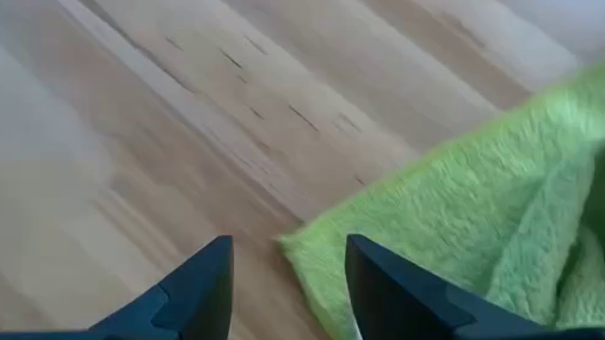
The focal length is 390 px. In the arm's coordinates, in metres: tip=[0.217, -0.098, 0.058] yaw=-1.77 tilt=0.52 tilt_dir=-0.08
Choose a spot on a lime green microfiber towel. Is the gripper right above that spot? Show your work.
Lime green microfiber towel: at (504, 214)
Spot straight below the gripper: (287, 248)
Offset right in the picture ~ 0.097 m
Offset up in the picture ~ 0.015 m
Picture right, in the arm's axes = (cos(yaw), sin(yaw)) = (cos(-1.77), sin(-1.77)) = (-0.198, -0.980)
Picture up, in the arm's axes = (-sin(yaw), cos(yaw)) = (0.980, -0.198)
Move = offset right * picture right + offset up * picture up = 0.097 * (-0.198, -0.980) + 0.015 * (0.980, -0.198) = (-0.005, -0.098) m
Target = tip + move = (0.217, -0.098) + (-0.005, -0.098) = (0.212, -0.196) m
Length of the move = sqrt((-0.005)**2 + (-0.098)**2) = 0.098 m
Lined up (within 0.02 m)? 0.098 >= 0.02, so no
